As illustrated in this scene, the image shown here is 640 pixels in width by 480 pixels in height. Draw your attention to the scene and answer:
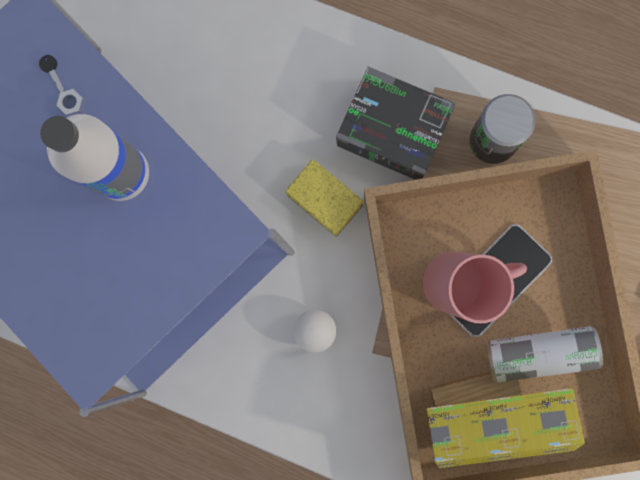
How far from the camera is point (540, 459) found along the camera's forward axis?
3.573 ft

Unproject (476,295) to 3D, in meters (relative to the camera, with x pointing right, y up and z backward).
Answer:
(0.208, -0.074, -1.101)

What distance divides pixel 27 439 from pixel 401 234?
1.30 m

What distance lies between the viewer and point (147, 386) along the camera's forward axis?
112.3 centimetres

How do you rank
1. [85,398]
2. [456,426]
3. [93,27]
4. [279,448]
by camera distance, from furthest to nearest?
[93,27] > [279,448] > [456,426] > [85,398]

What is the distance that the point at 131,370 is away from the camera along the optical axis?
1.13m

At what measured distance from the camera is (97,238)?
35.69 inches

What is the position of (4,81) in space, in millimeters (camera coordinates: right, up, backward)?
(-354, 178, -930)

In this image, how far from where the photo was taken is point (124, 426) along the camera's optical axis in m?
2.00

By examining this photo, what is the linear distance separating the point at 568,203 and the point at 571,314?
5.89 inches

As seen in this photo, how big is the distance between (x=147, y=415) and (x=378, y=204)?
1107 mm

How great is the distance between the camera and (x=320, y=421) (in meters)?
1.11

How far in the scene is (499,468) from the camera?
109.0cm

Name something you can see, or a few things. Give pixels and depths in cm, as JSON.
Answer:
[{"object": "can", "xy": [545, 354], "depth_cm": 101.2}]

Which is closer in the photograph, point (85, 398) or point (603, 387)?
point (85, 398)

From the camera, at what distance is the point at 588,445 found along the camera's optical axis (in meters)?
1.09

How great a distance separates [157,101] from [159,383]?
0.39m

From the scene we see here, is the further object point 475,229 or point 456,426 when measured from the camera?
point 475,229
